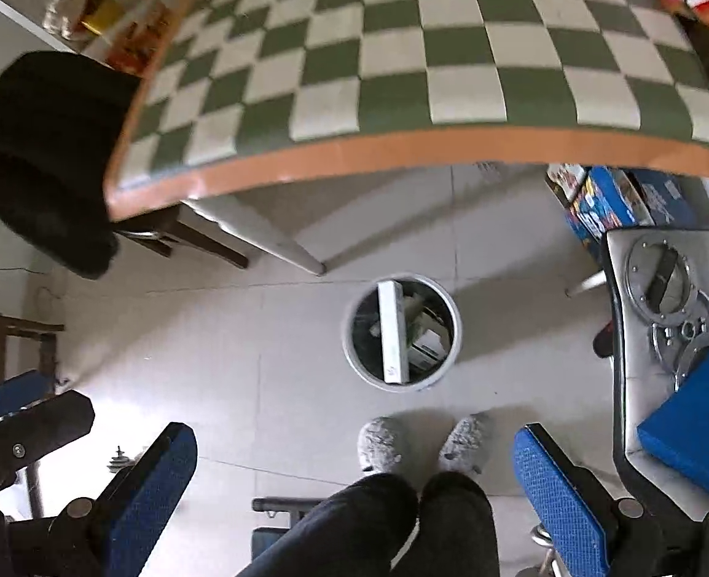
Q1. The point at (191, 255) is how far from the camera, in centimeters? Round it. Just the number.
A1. 127

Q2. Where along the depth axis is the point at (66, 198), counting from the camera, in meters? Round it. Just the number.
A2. 0.75

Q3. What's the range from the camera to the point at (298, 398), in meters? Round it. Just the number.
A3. 1.04

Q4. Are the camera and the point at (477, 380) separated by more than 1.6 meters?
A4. No.

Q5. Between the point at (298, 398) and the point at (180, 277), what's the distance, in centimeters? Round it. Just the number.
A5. 63

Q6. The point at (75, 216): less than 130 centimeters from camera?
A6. Yes.

